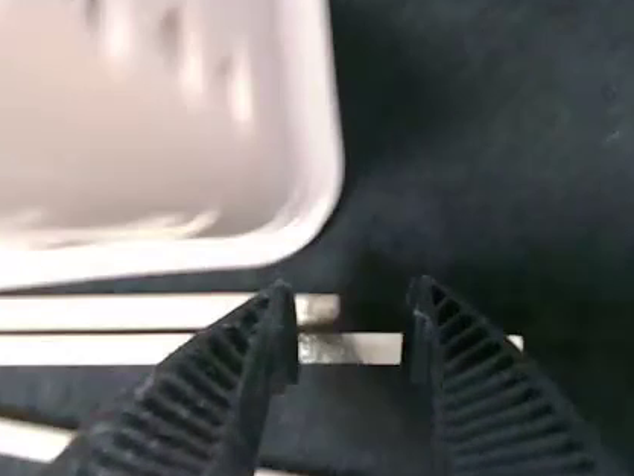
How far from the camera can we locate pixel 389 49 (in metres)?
0.133

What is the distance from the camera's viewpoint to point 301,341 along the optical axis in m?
0.138

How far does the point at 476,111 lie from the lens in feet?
0.423

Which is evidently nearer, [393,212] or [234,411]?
[234,411]

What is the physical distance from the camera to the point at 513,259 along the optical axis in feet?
0.416

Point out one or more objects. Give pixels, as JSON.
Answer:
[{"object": "basket", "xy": [101, 90]}]

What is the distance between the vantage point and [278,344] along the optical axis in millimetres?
122

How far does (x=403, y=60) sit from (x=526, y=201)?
0.119 feet

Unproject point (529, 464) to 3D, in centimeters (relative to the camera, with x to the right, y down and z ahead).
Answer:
(2.7, 2.9, 8.8)

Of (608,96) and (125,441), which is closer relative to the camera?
(125,441)

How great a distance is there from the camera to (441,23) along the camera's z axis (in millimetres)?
131

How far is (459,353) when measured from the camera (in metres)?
0.111

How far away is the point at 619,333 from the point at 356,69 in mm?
70

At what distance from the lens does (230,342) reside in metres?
0.115

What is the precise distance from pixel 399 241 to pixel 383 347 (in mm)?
21

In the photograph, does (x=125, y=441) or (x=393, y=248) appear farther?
(x=393, y=248)

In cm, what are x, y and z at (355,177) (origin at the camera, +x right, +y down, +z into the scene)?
(0.8, -1.2, 13.6)

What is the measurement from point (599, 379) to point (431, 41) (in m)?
0.070
